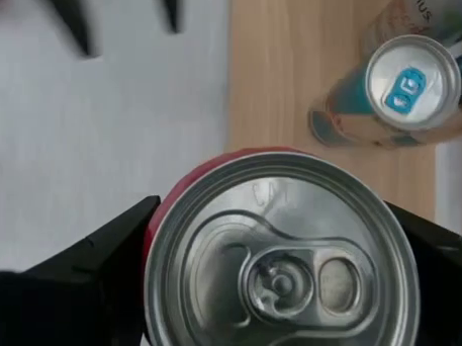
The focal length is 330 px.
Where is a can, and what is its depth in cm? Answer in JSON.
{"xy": [280, 265], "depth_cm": 7.3}
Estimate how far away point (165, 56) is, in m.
0.365
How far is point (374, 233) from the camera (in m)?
0.079
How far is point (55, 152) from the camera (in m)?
0.361
